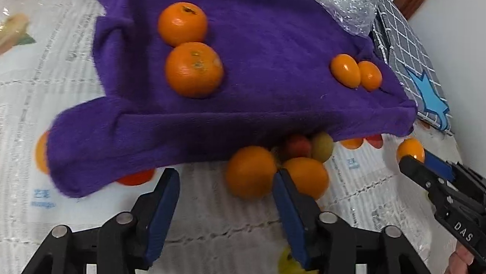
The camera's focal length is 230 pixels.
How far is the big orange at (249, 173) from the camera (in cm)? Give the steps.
True span ≈ 3.2 cm
Edge pixels: (243, 198), (257, 146)
Span in pixels = sqrt((257 - 243)^2 + (198 - 146)^2) = 54 px
Depth = focal length * true span / span in pixels = 230 * 3.2 / 54 = 13.6 cm
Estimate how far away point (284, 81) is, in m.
0.212
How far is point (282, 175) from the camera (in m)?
0.106
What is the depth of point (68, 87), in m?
0.143
